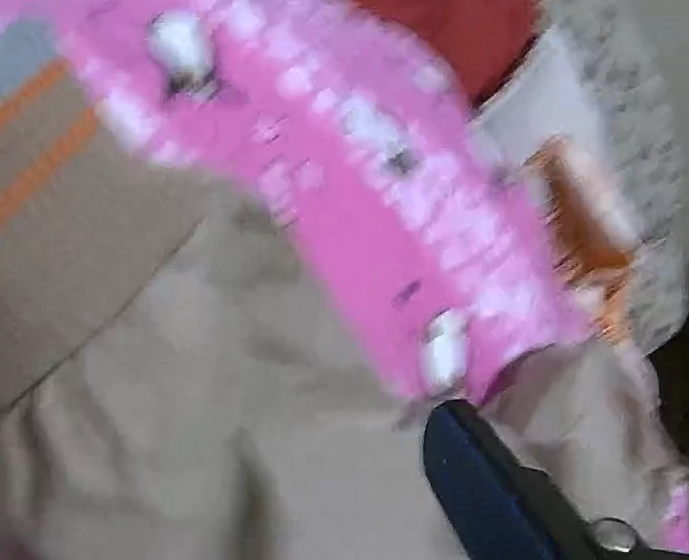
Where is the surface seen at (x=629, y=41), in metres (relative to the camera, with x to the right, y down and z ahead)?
(0.522, -0.382, 0.928)

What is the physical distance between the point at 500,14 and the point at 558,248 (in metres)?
0.333

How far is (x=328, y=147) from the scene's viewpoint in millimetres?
252

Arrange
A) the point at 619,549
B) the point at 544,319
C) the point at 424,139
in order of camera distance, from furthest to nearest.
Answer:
the point at 544,319 → the point at 424,139 → the point at 619,549

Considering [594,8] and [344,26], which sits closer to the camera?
[344,26]

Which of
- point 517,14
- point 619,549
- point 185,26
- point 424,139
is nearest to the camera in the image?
point 619,549

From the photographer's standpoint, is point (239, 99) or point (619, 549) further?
point (239, 99)

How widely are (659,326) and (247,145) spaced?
1229mm

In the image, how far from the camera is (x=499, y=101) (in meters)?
0.824

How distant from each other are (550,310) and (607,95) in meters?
0.741

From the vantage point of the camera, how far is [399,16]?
71.2cm

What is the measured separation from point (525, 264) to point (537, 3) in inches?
25.99

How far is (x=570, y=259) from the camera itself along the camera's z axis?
850mm

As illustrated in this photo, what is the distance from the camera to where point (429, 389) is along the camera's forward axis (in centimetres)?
27.5

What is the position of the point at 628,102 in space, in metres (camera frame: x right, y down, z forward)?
(0.519, -0.285, 0.967)

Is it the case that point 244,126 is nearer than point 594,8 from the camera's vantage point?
Yes

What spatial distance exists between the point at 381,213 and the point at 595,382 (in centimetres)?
18.8

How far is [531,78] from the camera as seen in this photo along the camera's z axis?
82.7cm

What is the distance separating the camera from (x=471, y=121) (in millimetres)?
360

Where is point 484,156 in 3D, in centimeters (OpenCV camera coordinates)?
(8.4, -6.8, 34.7)

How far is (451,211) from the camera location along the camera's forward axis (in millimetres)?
308

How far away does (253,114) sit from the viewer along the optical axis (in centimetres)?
22.5

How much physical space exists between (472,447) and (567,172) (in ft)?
2.555
